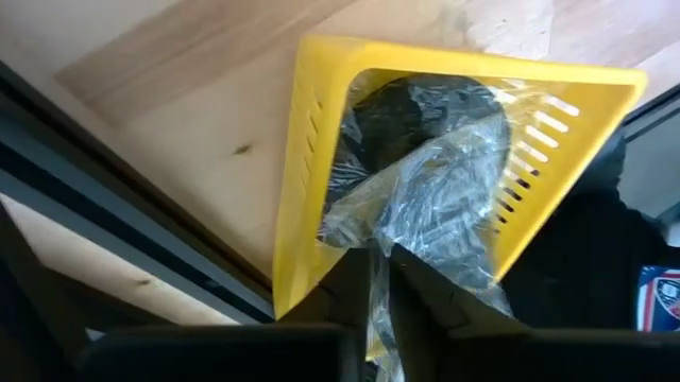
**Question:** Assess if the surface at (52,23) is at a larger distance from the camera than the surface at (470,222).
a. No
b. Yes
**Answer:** a

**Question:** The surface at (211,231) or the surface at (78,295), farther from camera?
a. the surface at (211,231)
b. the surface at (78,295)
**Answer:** a

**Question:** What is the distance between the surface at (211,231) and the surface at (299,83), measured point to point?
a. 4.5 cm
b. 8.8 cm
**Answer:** b

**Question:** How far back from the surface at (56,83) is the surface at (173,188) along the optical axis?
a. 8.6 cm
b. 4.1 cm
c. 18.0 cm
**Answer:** b

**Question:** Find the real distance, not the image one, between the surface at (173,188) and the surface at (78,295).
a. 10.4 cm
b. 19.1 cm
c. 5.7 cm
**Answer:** c

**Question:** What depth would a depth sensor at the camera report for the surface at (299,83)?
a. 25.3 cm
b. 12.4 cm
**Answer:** b

